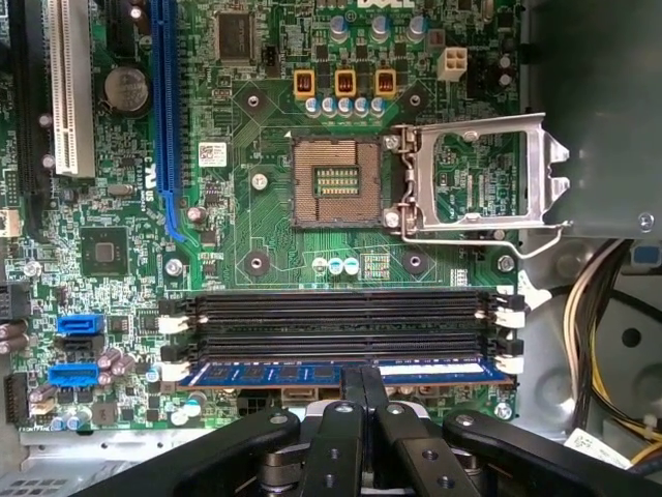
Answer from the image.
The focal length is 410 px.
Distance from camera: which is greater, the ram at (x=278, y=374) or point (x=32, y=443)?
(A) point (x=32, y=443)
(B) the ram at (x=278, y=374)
(A)
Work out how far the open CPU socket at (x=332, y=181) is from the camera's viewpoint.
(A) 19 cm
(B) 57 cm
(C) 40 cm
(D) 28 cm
(A)
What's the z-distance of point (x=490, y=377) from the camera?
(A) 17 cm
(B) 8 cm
(A)
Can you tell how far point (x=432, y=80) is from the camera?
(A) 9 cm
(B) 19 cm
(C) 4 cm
(B)
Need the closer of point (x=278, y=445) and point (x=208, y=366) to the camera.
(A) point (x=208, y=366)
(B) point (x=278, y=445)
(B)
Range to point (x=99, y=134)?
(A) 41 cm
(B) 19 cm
(B)
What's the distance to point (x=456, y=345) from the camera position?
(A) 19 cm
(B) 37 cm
(A)
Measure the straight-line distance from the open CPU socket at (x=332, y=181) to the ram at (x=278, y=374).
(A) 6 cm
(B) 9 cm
(B)
